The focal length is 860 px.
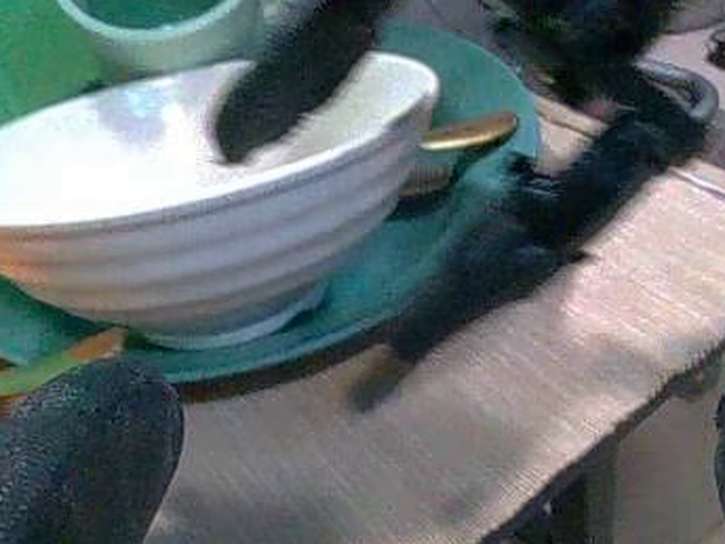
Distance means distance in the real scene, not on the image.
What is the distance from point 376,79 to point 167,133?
8.3 centimetres

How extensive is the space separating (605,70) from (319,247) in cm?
9.2

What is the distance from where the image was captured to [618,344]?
268mm

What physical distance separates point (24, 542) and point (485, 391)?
0.210 m

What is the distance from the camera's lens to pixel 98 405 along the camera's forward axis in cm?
8.1

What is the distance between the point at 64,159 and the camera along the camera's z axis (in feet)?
1.009

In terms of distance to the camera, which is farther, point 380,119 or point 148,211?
point 380,119

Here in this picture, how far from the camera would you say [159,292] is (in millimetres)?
224

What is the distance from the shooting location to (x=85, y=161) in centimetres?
31.1

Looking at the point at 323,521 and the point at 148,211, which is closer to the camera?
the point at 148,211

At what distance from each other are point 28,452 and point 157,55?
27.8 centimetres

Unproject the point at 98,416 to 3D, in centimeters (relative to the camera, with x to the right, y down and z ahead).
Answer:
(-2.5, 1.4, 8.0)

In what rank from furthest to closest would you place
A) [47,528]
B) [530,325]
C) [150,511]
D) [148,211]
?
[530,325] > [148,211] > [150,511] > [47,528]

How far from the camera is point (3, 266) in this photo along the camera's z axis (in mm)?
224

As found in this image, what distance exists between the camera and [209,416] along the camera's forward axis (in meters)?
0.273

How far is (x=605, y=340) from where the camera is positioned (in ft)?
0.884

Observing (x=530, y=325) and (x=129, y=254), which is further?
(x=530, y=325)

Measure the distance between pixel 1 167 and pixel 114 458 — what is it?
0.770 feet

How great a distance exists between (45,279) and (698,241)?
0.211 metres

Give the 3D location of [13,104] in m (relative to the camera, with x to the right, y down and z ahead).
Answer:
(-0.171, -0.081, 0.428)

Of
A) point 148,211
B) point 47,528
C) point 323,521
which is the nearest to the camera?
point 47,528

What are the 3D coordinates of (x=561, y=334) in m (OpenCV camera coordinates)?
(0.064, 0.020, 0.275)

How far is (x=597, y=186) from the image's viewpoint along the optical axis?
0.643 feet
